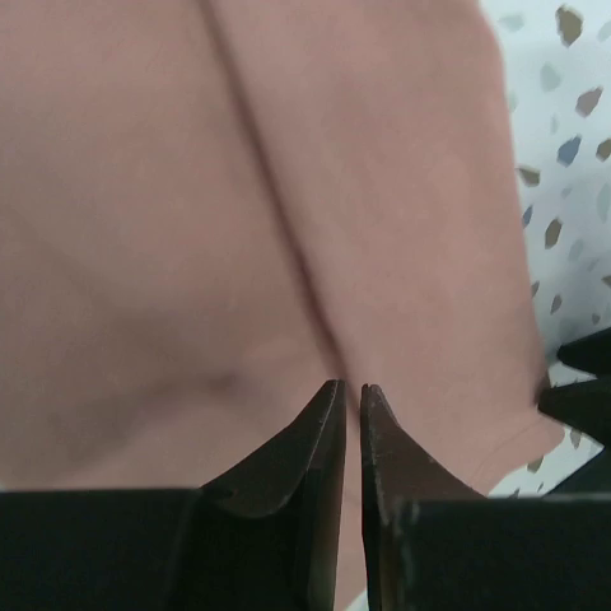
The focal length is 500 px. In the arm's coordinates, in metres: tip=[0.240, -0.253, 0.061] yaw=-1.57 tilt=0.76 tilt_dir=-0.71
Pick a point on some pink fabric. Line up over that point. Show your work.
Pink fabric: at (234, 204)
Spot straight below the gripper: (284, 338)
Gap right in the picture ≈ -0.016 m
Gap up in the picture ≈ 0.051 m
Picture right, in the arm's axes = (cos(yaw), sin(yaw)) = (cos(-1.57), sin(-1.57)) = (0.001, -1.000)
Picture up, in the arm's axes = (-sin(yaw), cos(yaw)) = (1.000, 0.001)
Move = gap right × picture right + gap up × picture up = -0.016 × (0.001, -1.000) + 0.051 × (1.000, 0.001) = (0.051, 0.016) m
Target = tip + move = (0.240, -0.253) + (0.051, 0.016) = (0.291, -0.237) m
Length of the move = √(0.051² + 0.016²) = 0.053 m
Lined up to begin with (within 0.02 m)? 0.053 ≥ 0.02, so no
